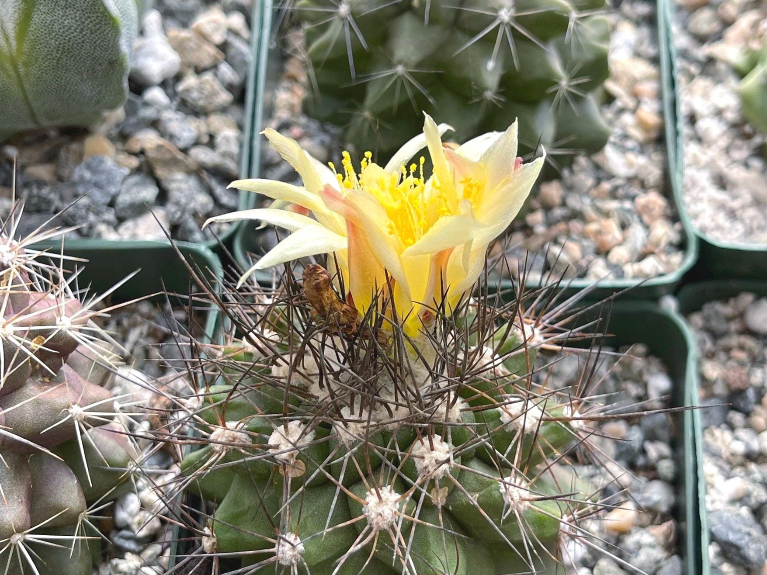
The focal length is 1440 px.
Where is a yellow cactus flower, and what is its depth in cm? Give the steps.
Pixel: (397, 216)
Edges: (216, 218), (522, 205)
Span in pixels = sqrt((522 - 216)^2 + (218 - 205)^2) = 306 px
True span: about 3.6 cm
Distance from the camera = focal length * true span / span in pixels = 1440 * 3.6 / 306 = 16.9 cm
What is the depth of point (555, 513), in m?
0.18
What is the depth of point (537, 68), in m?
0.22
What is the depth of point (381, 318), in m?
0.17
